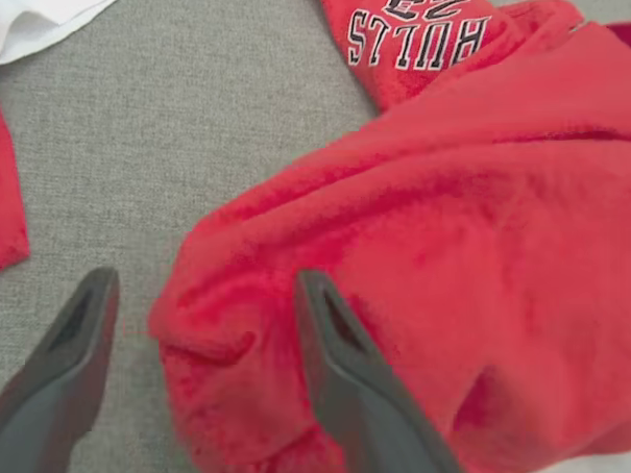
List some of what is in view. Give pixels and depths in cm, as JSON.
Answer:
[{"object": "garment", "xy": [514, 209], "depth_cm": 13.5}]

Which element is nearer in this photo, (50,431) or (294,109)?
(50,431)

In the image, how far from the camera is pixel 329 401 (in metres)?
0.085

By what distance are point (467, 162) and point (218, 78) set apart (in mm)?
123

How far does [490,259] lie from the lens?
0.425 ft

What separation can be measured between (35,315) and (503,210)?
0.136 m

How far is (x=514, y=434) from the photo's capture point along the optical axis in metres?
0.122

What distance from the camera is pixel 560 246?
0.135m

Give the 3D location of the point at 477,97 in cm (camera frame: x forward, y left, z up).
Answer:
(16.6, -4.6, 4.1)

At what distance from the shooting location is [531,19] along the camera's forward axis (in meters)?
0.232

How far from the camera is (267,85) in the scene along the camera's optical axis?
22.1 centimetres

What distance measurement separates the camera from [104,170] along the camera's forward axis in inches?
7.02

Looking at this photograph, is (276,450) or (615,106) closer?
(276,450)

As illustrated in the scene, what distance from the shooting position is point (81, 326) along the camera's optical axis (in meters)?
0.082

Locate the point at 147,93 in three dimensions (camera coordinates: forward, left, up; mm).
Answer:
(201, 67, 59)

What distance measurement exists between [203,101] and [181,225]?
5.9 centimetres

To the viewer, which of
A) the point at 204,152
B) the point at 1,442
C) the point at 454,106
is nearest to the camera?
the point at 1,442

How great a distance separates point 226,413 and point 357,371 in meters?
0.043
